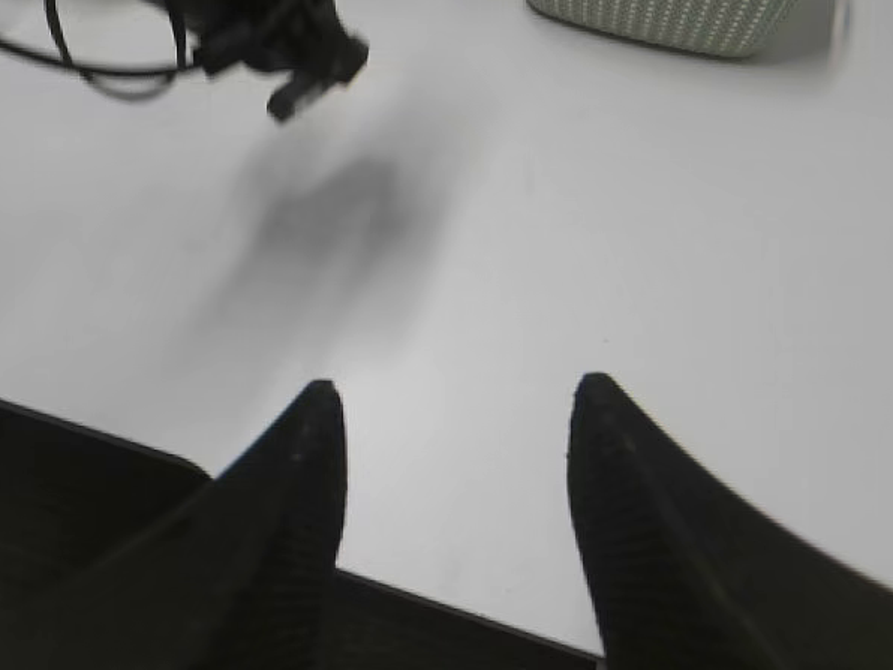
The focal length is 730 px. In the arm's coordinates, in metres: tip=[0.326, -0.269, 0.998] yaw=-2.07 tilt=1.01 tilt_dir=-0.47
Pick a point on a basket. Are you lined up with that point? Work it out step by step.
Basket: pixel (700, 2)
Where the gripper would land if lowered vertically: (479, 633)
Error right in the picture ~ 0.137 m
Error up in the picture ~ 0.323 m
Picture right, in the arm's axes = (cos(yaw), sin(yaw)) = (cos(-2.07), sin(-2.07)) = (-0.479, -0.878)
Picture up, in the arm's axes = (-sin(yaw), cos(yaw)) = (0.878, -0.479)
Move = error right * picture right + error up * picture up = 0.137 * (-0.479, -0.878) + 0.323 * (0.878, -0.479) = (0.218, -0.275) m
New position = tip + move = (0.326, -0.269) + (0.218, -0.275) = (0.544, -0.544) m
Length of the move = sqrt(0.218**2 + (-0.275)**2) = 0.351 m
Lined up (within 0.02 m)? 0.351 >= 0.02, so no
